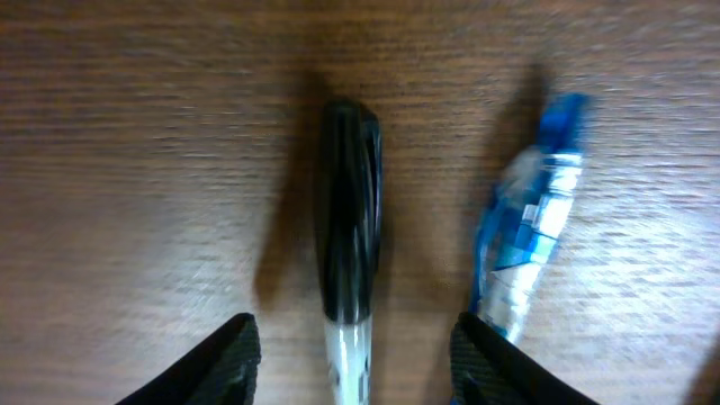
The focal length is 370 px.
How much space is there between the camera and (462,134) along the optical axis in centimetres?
7.6

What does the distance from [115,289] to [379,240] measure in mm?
73

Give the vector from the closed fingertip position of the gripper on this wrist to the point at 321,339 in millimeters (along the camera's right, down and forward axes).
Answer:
(-10, 5, 10)

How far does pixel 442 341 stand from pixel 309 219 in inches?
2.12

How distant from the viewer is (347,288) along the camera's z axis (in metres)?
0.078

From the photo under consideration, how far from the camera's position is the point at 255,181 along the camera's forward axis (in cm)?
8.2

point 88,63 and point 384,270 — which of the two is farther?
point 384,270

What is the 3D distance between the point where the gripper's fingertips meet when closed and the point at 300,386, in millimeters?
36

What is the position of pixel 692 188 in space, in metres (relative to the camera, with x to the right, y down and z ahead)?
(0.074, -0.003, 0.081)

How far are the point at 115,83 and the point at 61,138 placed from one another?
0.019 metres

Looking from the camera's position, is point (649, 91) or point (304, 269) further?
point (304, 269)

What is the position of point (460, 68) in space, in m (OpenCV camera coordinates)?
(0.019, -0.026, 0.070)

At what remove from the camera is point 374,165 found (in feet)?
0.241

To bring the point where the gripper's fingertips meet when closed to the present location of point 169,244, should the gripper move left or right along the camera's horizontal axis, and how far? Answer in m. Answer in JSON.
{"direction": "left", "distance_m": 0.047}

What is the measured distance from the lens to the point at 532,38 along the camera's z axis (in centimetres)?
6.7

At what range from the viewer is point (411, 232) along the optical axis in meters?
0.087

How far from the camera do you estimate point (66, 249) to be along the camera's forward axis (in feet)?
0.301

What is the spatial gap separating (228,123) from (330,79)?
2.3cm

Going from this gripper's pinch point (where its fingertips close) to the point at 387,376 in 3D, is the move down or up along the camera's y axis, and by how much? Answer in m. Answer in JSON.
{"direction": "down", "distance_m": 0.020}

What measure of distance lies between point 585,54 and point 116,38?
0.290ft

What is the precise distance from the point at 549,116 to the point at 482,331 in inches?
1.83

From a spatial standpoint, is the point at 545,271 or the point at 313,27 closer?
the point at 313,27

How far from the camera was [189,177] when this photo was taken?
0.082 metres

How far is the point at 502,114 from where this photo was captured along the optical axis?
0.242 ft

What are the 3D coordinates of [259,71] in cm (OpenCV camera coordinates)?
(-2.0, -2.6, 7.0)
